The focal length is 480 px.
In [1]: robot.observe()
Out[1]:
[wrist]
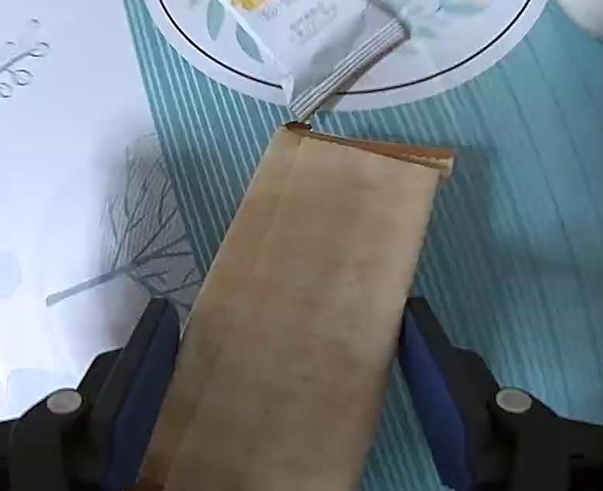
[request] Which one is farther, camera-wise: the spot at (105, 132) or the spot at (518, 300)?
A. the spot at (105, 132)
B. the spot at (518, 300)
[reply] A
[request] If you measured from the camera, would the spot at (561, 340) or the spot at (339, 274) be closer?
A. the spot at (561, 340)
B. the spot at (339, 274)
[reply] B
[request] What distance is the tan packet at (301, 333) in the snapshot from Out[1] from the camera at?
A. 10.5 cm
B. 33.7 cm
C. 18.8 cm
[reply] A
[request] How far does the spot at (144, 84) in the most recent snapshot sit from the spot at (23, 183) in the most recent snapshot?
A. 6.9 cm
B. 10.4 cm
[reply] A
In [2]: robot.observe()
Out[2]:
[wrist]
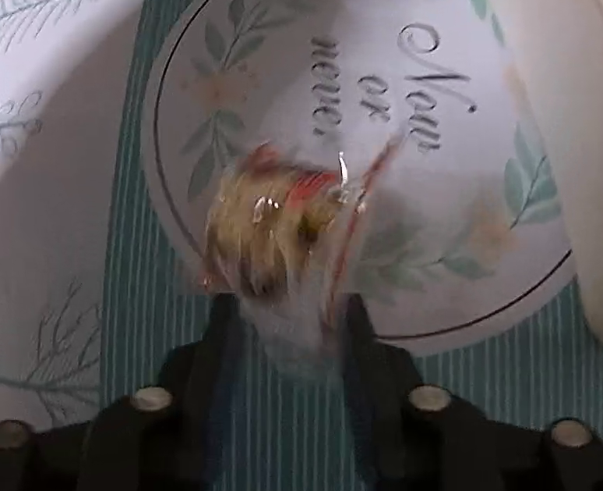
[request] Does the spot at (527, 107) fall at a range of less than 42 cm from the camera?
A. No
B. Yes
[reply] B
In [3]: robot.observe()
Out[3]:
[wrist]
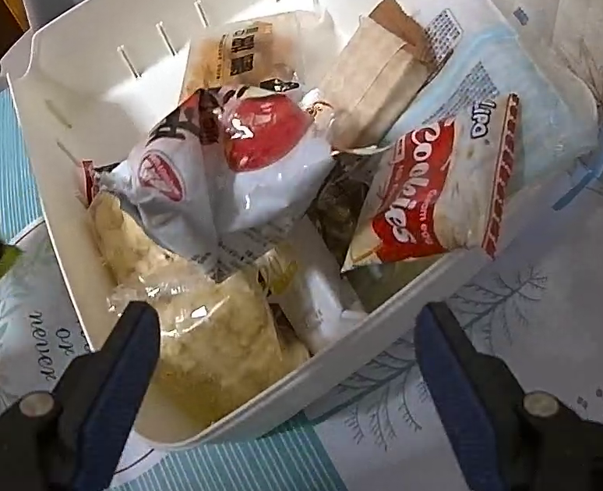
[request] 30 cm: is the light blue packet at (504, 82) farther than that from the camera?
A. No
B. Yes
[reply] A
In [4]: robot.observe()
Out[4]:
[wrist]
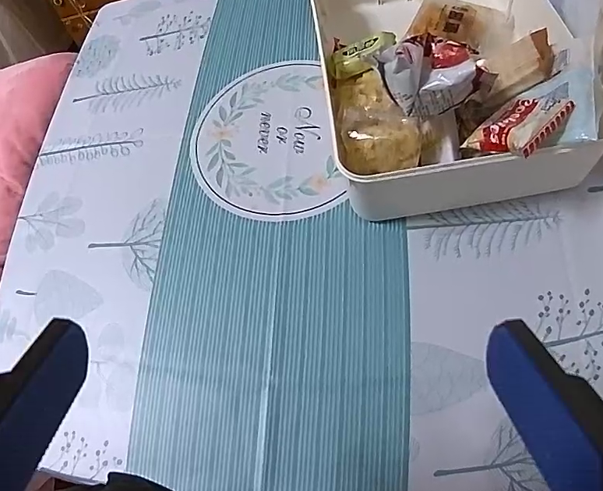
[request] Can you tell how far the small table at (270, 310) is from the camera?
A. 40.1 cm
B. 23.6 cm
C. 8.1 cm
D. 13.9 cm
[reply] A
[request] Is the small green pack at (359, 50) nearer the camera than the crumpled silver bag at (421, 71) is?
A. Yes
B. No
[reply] B
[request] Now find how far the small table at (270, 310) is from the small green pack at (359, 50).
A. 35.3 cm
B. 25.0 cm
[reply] B
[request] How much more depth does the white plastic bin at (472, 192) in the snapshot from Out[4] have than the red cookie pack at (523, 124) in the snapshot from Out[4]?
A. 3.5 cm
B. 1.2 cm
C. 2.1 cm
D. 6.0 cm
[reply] D
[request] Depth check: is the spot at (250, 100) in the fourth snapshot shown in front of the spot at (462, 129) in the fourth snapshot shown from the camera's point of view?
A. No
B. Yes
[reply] A
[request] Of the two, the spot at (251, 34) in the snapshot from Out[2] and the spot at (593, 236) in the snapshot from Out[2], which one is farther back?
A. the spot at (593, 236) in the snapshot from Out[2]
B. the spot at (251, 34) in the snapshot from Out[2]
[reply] B
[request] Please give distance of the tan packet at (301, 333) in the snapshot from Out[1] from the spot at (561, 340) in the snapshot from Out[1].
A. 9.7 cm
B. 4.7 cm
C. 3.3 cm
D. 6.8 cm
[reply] A
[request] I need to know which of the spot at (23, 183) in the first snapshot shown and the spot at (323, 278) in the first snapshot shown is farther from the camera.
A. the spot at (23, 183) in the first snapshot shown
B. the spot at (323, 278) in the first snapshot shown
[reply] A
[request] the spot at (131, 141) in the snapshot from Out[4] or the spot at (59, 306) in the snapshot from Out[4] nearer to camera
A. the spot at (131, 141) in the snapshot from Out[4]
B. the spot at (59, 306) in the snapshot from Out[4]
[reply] B
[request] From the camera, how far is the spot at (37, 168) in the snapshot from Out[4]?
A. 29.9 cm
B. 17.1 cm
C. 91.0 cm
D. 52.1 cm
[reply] D
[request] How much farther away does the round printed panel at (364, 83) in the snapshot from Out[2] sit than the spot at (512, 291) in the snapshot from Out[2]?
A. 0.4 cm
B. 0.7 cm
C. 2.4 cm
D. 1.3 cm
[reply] C
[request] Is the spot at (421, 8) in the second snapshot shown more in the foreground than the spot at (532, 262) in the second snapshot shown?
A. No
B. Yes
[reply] A
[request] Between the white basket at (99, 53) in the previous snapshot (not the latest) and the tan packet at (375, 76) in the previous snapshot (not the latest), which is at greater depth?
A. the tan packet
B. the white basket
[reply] B
